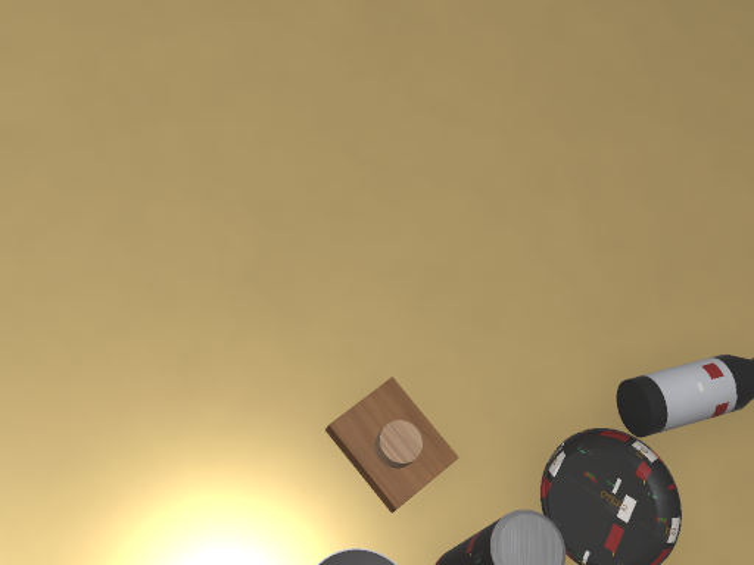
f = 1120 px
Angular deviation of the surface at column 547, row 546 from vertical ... 90 degrees
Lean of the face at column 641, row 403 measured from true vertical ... 1 degree
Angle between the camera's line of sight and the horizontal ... 61 degrees
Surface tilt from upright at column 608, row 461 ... 90 degrees
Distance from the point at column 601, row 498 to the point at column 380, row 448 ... 19 cm
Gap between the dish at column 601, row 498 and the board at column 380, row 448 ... 7 cm
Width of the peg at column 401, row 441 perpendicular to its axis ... 3 cm
